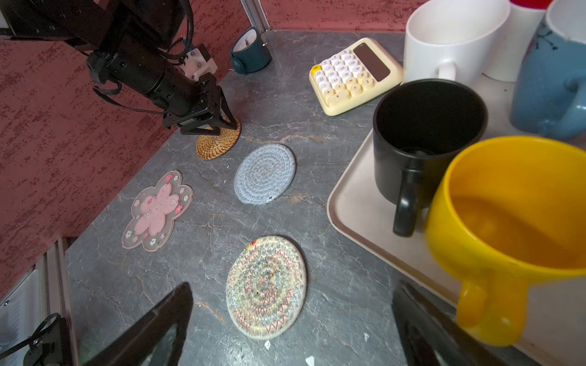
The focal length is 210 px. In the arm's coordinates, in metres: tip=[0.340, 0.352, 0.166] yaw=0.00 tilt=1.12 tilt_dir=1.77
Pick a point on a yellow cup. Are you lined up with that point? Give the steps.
Yellow cup: at (513, 228)
Where the gripper would land if lowered vertically: (344, 313)
Gap right in the image ~ 0.154 m
Gap up in the image ~ 0.052 m
Image right, in the arm's axes = (cos(yaw), sin(yaw)) = (cos(0.00), sin(0.00)) = (1.000, 0.000)
Image up, in the arm's axes = (-sin(yaw), cos(yaw)) = (0.000, 1.000)
Move = gap right * image right + gap up * image up = 0.154 * (1.000, 0.000) + 0.052 * (0.000, 1.000) = (0.154, 0.052) m
Goal = tip + move = (0.340, 0.352) + (0.154, 0.052) = (0.494, 0.404) m
Distance to move = sqrt(0.154**2 + 0.052**2) = 0.163 m
Lined up (within 0.02 m)? 0.163 >= 0.02, so no
